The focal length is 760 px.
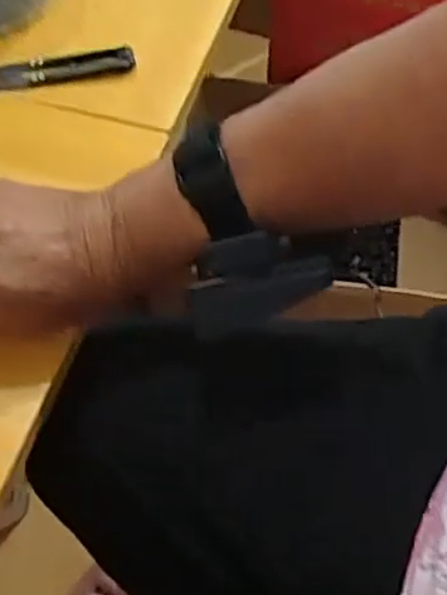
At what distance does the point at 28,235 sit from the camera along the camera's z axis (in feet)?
1.174

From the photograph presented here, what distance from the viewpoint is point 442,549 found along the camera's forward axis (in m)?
0.303

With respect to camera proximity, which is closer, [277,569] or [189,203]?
[189,203]

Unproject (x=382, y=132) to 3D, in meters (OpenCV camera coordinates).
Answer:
(0.068, -0.071, 0.324)

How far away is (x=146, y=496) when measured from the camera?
406mm

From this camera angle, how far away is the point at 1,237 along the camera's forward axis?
0.354 metres

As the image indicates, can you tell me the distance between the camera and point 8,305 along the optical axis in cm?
36.0

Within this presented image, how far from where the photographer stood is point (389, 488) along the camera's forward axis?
1.276ft

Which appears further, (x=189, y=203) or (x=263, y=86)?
(x=263, y=86)

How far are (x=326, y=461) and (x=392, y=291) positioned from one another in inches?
15.24

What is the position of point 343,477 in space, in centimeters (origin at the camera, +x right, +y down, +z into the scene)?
(6.3, 9.4, 39.5)

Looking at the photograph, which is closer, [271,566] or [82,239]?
[82,239]

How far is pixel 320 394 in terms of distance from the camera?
391mm

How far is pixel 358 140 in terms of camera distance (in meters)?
0.330

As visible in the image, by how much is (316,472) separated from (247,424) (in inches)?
1.74

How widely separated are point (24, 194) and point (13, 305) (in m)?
0.059

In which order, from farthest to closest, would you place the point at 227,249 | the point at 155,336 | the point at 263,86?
the point at 263,86, the point at 155,336, the point at 227,249

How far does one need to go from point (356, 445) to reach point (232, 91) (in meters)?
0.642

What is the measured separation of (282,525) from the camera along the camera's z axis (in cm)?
40.3

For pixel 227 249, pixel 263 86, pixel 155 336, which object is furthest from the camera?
pixel 263 86

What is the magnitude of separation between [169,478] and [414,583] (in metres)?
0.143

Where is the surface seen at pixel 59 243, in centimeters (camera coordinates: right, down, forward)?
(-7.6, -2.5, 36.0)

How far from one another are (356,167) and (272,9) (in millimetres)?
583
